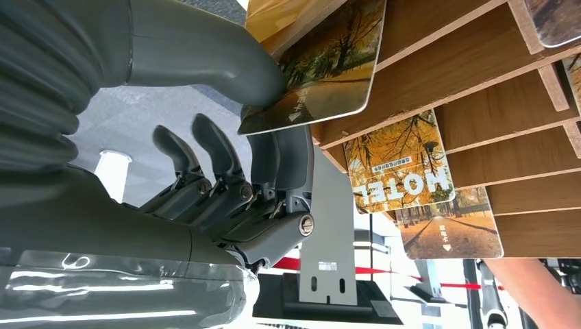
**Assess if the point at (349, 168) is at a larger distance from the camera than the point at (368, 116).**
Yes

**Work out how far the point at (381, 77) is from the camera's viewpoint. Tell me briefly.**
The point at (381, 77) sits about 13 cm away.

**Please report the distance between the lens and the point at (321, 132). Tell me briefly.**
The camera is 15 cm from the point at (321, 132).

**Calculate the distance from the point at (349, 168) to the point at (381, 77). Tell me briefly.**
approx 5 cm

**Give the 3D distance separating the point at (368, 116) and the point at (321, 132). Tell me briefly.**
Straight line: 3 cm.

